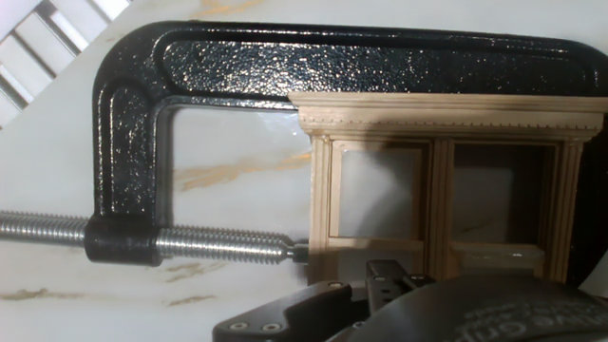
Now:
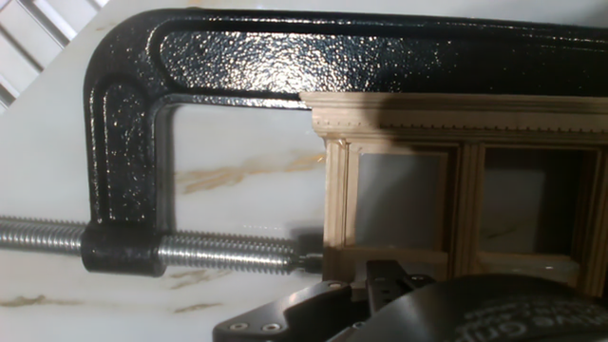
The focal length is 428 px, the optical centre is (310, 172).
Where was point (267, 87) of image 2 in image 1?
[259, 91]
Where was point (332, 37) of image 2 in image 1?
[318, 46]
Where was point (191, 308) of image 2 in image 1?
[185, 300]
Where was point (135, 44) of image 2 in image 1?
[141, 51]
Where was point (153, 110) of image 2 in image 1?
[155, 111]
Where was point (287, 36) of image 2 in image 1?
[277, 45]
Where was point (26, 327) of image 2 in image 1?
[26, 320]
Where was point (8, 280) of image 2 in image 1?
[12, 274]
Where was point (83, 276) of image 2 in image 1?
[84, 269]
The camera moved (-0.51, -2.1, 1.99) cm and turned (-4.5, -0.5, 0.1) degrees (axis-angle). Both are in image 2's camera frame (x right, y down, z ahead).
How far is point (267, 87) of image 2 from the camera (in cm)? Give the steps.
Same point in image 1: (259, 91)
Lens distortion: small
Corrected for the turn = (259, 91) rotated by (4.5, 0.5, -0.1) degrees = (262, 56)
Shift in y = 56 - 87 = -31 px
Pixels from centre = 56 - 172 = -116 px
Depth = (focal length * move down - pixels from centre * move ahead) / shift = (428 * (-2.1) - (-116) * 1.99) / (-31) = (-898.8 - (-230.84)) / (-31) = -667.96 / (-31) = 21.5 cm
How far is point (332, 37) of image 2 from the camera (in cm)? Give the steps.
Same point in image 1: (318, 46)
Lens distortion: small
Corrected for the turn = (318, 46) rotated by (4.5, 0.5, -0.1) degrees = (322, 8)
Shift in y = 8 - 37 = -29 px
Pixels from centre = 8 - 172 = -164 px
Depth = (focal length * move down - pixels from centre * move ahead) / shift = (428 * (-2.1) - (-164) * 1.99) / (-29) = (-898.8 - (-326.36)) / (-29) = -572.44 / (-29) = 19.7 cm
